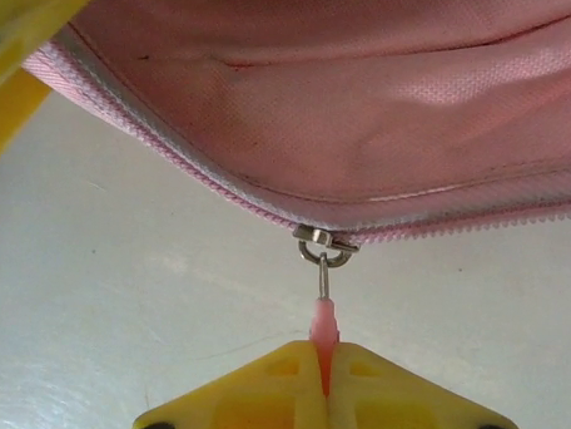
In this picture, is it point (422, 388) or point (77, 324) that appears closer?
point (422, 388)

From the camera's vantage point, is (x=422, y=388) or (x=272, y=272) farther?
(x=272, y=272)

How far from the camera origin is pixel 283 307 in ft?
0.52

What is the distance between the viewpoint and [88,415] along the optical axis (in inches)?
7.45

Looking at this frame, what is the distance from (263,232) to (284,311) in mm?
26

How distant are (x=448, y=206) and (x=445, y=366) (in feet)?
0.19

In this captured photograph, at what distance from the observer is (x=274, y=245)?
155 mm

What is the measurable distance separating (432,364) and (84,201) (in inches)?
4.95

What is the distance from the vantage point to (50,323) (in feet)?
0.61

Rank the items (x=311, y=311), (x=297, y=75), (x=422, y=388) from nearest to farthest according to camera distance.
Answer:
(x=422, y=388)
(x=297, y=75)
(x=311, y=311)

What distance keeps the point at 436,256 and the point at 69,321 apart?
0.13 metres

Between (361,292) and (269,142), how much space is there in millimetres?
55

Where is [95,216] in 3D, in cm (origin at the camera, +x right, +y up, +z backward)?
(-6.4, 0.0, -17.1)

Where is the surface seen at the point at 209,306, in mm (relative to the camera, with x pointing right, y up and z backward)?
(-25, -30, -166)

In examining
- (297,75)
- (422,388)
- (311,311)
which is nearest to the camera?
(422,388)

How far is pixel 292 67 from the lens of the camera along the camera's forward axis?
130 millimetres

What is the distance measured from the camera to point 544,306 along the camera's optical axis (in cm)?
13.7

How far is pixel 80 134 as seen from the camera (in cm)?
16.7

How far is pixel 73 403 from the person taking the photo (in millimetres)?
190

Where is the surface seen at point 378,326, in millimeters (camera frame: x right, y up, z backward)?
(29, -35, -152)

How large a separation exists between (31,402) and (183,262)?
0.290ft

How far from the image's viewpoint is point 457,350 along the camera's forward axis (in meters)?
0.15

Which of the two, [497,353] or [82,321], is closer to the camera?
[497,353]
